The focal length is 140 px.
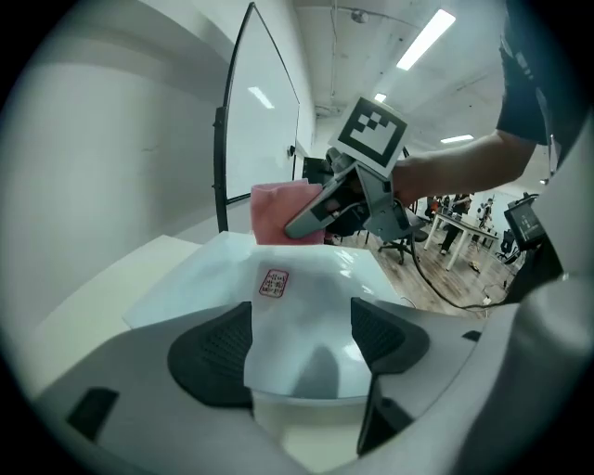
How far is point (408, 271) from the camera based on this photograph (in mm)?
1396

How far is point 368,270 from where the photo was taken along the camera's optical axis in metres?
0.209

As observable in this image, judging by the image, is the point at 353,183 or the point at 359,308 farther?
the point at 353,183

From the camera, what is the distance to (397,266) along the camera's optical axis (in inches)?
58.26

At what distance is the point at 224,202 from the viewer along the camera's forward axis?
0.454 m

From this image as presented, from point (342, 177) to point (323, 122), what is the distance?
18.899ft

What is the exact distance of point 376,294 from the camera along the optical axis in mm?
161

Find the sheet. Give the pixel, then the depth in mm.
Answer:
(302,315), 130 mm

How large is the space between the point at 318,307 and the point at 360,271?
10.2 centimetres

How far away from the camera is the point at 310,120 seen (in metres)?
3.133

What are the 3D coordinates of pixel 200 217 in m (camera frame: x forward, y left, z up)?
(0.689, 0.547, 0.100)

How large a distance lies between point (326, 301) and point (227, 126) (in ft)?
1.841

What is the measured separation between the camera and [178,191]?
513 mm

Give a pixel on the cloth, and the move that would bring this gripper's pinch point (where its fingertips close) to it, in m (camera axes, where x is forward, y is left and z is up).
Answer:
(277, 212), offset (0.079, 0.036, 0.084)

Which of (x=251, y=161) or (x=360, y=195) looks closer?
(x=360, y=195)

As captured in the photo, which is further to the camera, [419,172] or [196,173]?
[196,173]

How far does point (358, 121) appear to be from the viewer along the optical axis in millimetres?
98

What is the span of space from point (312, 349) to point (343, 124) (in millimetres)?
199

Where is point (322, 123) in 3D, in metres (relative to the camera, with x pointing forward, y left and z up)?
(4.205, -0.867, 4.020)
